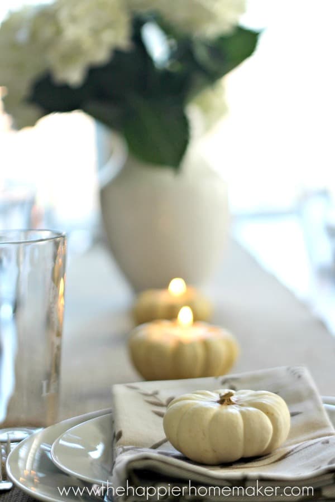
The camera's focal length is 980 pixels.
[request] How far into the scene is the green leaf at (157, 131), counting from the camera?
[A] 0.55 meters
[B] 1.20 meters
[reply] B
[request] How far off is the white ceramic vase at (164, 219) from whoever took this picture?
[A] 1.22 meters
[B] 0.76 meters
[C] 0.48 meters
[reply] A
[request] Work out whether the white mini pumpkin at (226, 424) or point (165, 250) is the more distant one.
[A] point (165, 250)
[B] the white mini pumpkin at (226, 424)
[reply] A
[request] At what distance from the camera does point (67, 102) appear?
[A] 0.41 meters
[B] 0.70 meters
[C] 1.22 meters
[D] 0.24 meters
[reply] C
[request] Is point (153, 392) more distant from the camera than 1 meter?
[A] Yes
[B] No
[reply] B
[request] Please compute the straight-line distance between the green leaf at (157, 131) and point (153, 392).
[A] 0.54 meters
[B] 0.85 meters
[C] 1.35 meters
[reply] A
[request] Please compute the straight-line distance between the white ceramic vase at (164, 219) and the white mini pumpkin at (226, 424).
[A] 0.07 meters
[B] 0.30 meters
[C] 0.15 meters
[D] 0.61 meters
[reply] D
